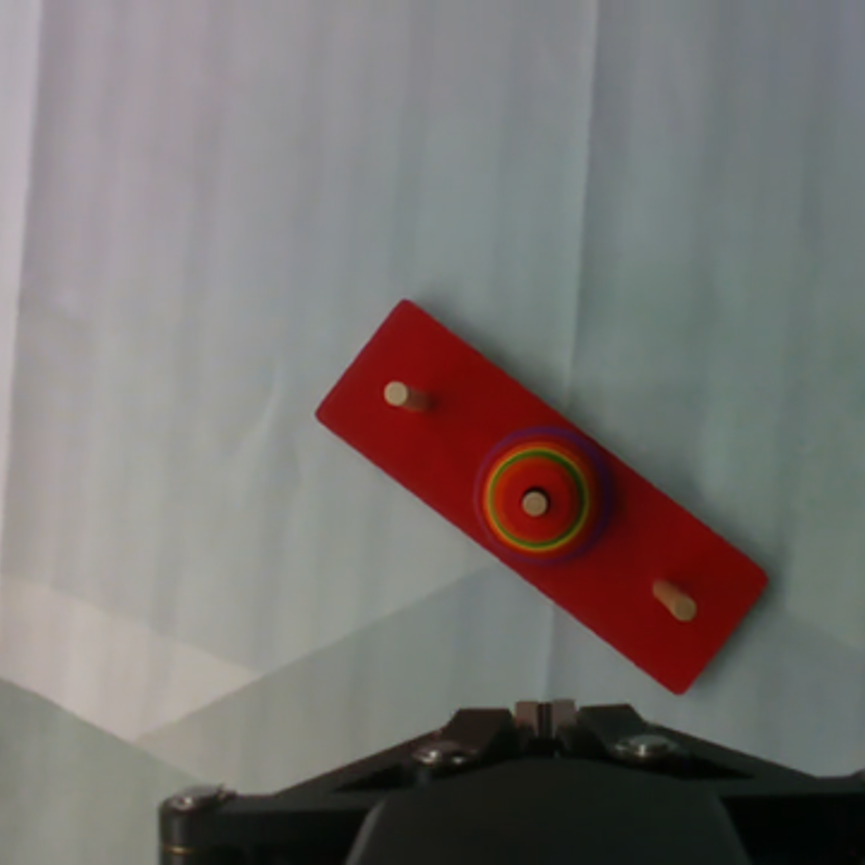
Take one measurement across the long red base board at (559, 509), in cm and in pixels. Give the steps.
Real size ≈ 17.7 cm
Edge pixels: (359, 357), (726, 637)
Apparent size = √((726 - 359)² + (637 - 357)²) = 462 px
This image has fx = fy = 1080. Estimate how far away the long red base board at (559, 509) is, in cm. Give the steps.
Distance = focal length · real size / apparent size = 1080 · 17.7 / 462 = 41.4 cm
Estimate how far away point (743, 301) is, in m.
0.427
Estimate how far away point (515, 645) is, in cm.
42.5
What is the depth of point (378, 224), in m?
0.427
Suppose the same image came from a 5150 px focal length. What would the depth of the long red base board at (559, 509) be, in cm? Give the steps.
Distance = focal length · real size / apparent size = 5150 · 17.7 / 462 = 197.3 cm
